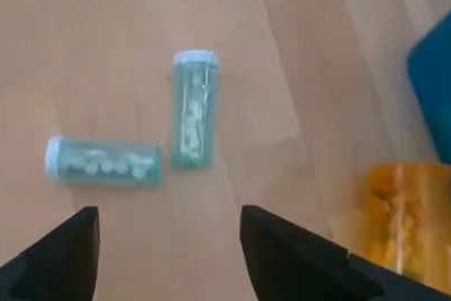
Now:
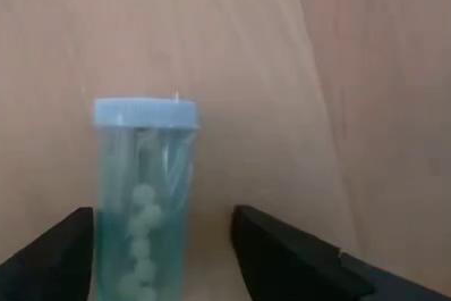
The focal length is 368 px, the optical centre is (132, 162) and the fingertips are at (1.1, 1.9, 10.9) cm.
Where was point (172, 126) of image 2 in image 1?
[206, 61]
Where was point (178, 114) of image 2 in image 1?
[210, 56]
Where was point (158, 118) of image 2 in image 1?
[201, 58]
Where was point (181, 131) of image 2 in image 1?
[210, 64]
